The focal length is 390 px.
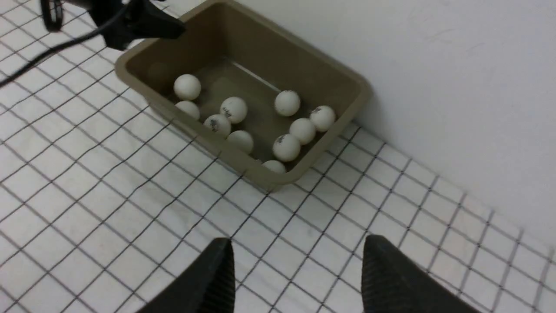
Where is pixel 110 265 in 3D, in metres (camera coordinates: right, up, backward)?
(-0.214, -0.124, -0.481)

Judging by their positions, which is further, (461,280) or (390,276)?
(461,280)

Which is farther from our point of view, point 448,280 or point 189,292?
point 448,280

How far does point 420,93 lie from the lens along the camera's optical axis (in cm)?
54.8

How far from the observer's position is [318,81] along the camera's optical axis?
61.7 centimetres

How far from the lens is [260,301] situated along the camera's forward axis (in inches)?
18.92

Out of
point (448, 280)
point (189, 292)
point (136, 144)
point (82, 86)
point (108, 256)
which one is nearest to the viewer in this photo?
point (189, 292)

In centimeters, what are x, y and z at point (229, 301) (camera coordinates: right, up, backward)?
(-1.6, -3.8, -10.8)

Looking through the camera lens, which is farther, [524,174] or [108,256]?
[524,174]

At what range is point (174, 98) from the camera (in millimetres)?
634

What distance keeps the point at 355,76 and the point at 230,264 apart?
1.695 feet

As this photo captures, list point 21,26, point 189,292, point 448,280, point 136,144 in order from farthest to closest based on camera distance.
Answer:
point 21,26 → point 136,144 → point 448,280 → point 189,292

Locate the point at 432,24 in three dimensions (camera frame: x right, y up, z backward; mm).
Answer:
(175, 166, -475)

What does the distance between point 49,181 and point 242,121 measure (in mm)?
280

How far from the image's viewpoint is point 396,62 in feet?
1.769

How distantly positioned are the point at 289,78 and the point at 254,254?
294mm

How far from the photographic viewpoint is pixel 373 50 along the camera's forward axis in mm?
549

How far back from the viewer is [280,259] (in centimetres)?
51.4

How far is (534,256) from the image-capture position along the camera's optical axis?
568 millimetres

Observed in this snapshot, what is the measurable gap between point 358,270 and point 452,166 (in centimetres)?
21.9

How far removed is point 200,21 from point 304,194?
31.4cm

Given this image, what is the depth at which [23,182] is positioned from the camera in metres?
0.527

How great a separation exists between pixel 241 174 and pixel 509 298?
402 mm
